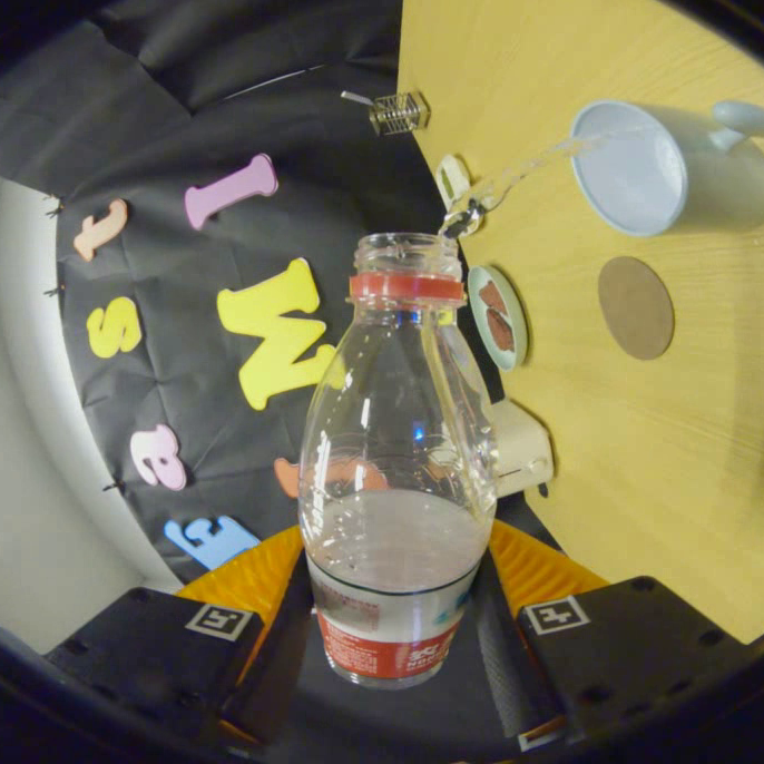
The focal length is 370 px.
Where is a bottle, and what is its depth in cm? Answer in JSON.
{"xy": [400, 444], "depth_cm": 8.7}
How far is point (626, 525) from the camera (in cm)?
33.1
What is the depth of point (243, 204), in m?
0.828
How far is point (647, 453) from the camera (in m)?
0.276
